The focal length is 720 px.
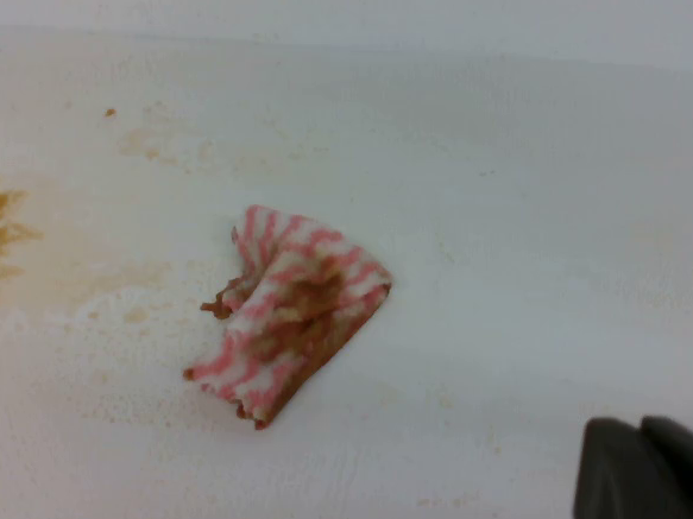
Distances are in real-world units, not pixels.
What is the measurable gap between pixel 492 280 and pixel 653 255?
0.295ft

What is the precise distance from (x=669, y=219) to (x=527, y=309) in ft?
0.397

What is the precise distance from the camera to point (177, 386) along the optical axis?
309mm

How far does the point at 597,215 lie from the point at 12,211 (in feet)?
1.084

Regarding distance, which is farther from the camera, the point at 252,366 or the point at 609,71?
the point at 609,71

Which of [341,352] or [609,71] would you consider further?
[609,71]

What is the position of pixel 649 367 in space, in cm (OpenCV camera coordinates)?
(13.5, 4.8, 32.2)

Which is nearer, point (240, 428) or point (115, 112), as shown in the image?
point (240, 428)

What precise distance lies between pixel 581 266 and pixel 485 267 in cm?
5.0

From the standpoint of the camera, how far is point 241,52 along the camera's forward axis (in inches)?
22.49

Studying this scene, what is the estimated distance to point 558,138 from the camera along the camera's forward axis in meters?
0.477

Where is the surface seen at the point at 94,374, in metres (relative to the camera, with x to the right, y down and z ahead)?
(-0.110, 0.050, 0.313)

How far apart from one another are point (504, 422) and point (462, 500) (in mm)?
42

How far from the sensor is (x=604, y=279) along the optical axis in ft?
1.207

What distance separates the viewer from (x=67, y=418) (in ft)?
0.969

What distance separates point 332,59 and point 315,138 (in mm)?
116

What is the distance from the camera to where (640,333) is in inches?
13.34

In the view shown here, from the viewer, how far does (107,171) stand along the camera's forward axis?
17.41 inches

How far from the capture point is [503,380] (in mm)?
315

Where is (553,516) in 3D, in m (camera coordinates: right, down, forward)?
(0.076, 0.095, 0.266)

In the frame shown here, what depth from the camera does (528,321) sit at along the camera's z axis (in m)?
0.344
